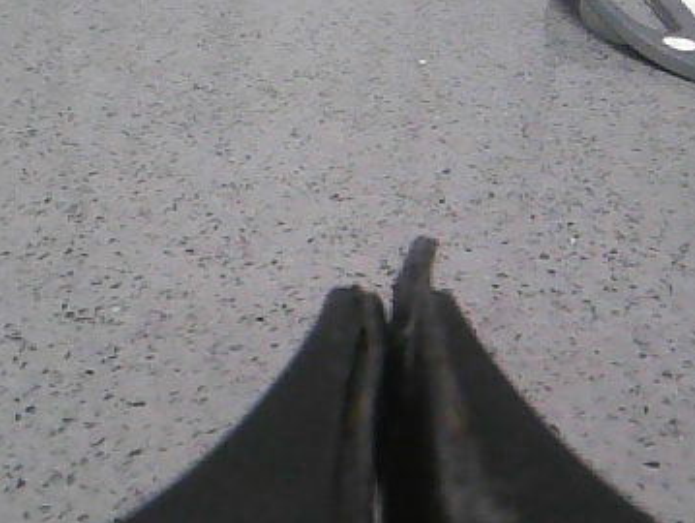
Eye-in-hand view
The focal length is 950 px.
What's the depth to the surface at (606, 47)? 407 mm
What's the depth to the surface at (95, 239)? 271 mm
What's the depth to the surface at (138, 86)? 358 mm
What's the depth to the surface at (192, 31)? 408 mm
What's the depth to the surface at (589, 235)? 279 mm
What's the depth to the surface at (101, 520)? 198 mm
